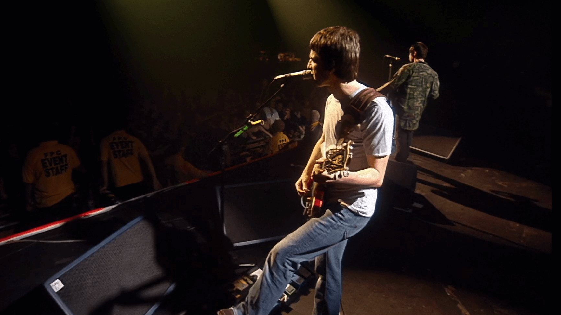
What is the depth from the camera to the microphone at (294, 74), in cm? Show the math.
Edge pixels: (273, 79), (311, 71)
Actual span across the view ≈ 22.4 cm
Span in pixels = sqrt((311 - 273)^2 + (79 - 71)^2) = 39 px
Focal length ≈ 320 px
Depth = focal length * actual span / span in pixels = 320 * 22.4 / 39 = 183.8 cm
